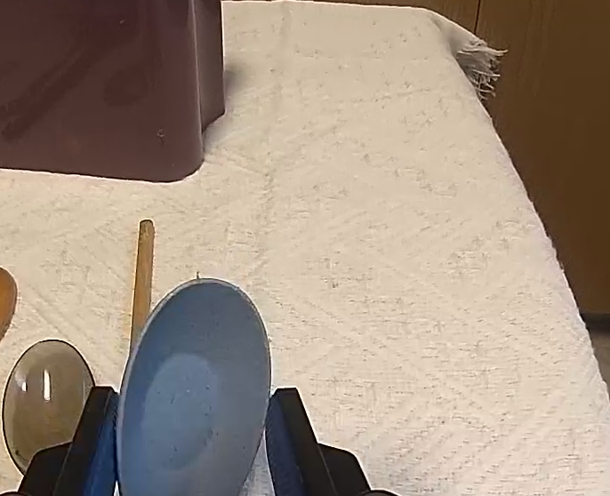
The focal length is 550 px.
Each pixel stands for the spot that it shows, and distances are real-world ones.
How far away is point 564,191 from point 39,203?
1.818ft

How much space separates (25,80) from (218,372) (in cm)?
16.9

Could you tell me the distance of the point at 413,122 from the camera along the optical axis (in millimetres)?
296

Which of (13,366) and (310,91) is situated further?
(310,91)

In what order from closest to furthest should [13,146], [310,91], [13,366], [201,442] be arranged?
1. [201,442]
2. [13,366]
3. [13,146]
4. [310,91]

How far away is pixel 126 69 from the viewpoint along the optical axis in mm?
208

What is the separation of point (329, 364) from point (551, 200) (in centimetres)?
50.5

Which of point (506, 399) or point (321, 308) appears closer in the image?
point (506, 399)

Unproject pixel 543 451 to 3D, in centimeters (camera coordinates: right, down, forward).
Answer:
(8.4, 6.6, 16.5)

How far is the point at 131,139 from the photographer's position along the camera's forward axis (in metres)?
0.234

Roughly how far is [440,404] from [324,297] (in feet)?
0.196

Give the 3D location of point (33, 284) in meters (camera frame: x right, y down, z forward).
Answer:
(-0.109, 0.015, 0.201)

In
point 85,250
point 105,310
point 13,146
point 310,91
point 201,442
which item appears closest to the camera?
point 201,442

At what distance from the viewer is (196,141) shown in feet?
0.813

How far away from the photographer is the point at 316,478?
8.6 cm

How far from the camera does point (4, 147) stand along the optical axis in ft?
0.798

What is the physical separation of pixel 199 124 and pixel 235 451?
0.531 feet

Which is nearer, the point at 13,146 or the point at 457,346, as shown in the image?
the point at 457,346

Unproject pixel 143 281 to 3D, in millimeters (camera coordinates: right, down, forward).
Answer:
(-62, 13, 205)

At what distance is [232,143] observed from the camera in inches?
10.77

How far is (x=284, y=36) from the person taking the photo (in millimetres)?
373

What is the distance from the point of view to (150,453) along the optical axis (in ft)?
0.360
